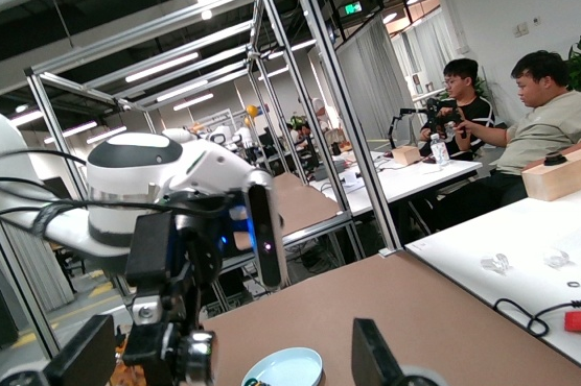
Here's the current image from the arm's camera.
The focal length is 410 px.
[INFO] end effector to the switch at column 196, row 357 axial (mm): 149
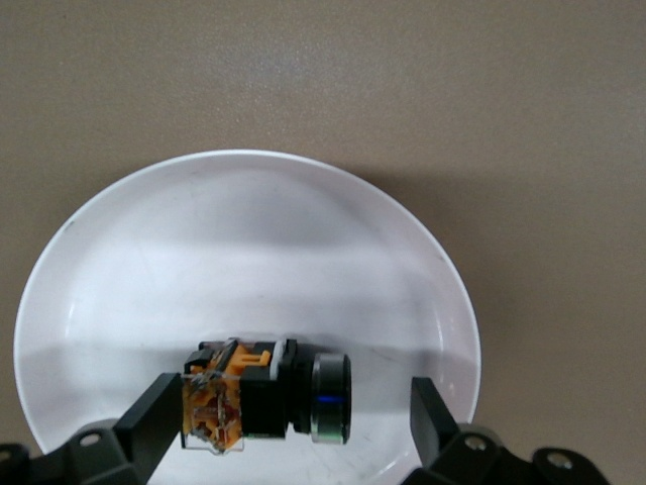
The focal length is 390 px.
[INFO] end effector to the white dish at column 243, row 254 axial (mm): 6
